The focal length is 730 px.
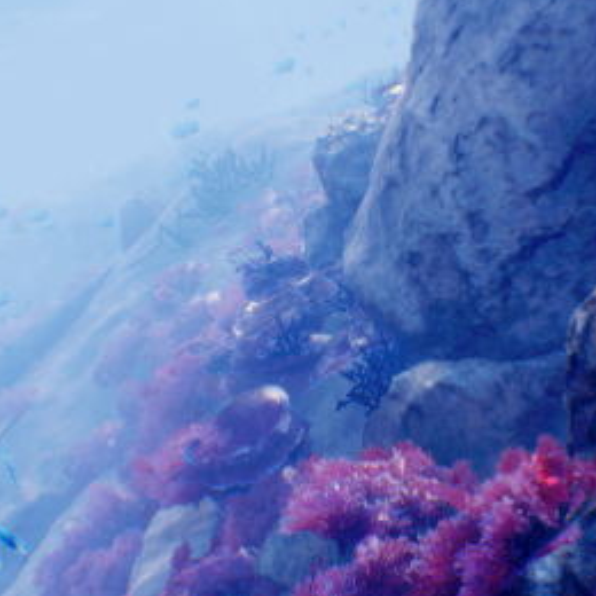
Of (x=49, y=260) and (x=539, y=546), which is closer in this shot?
(x=539, y=546)

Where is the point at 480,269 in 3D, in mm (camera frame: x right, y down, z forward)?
(1583, -268, 6204)

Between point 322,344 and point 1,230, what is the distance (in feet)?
89.6

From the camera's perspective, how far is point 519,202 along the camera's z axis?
19.6 ft

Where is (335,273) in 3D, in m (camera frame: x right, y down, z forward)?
(0.56, -0.37, 10.17)

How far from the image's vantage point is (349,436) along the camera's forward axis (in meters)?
7.46

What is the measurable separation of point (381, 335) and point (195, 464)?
7.57 feet

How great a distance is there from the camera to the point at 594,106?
528cm

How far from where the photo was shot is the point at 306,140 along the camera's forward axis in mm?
19740

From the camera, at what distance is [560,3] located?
5.54 meters

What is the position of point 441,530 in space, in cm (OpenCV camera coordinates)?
(78, 122, 397)

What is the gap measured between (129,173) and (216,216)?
46.1 ft

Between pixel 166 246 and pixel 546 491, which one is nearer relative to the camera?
pixel 546 491

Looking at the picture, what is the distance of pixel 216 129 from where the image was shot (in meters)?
29.9

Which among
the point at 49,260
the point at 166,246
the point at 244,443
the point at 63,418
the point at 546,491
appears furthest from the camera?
the point at 49,260

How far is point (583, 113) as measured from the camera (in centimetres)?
541

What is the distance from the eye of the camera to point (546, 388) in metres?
5.78

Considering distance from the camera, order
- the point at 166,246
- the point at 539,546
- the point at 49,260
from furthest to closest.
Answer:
1. the point at 49,260
2. the point at 166,246
3. the point at 539,546

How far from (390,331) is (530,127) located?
2.86 metres

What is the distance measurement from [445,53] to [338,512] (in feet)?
13.8

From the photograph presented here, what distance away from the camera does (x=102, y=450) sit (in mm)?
14308

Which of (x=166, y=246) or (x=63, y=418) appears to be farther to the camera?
(x=166, y=246)

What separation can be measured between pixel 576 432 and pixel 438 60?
3876mm
